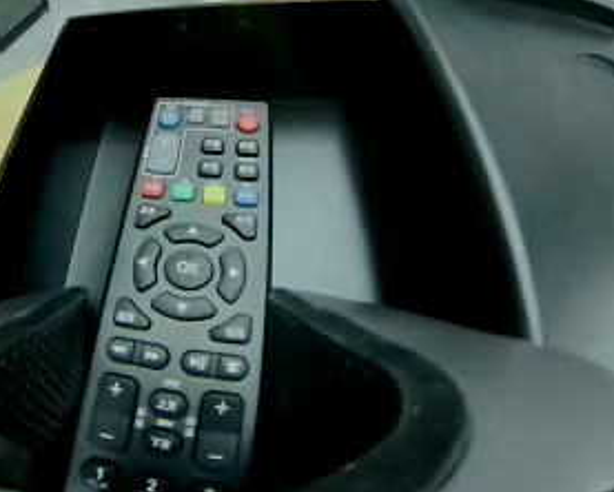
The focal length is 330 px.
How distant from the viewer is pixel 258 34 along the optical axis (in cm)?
11.1

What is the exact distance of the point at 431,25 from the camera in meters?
0.10

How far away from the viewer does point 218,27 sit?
0.340 ft

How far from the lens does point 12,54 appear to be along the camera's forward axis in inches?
32.60

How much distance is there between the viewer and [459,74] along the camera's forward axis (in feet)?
0.30
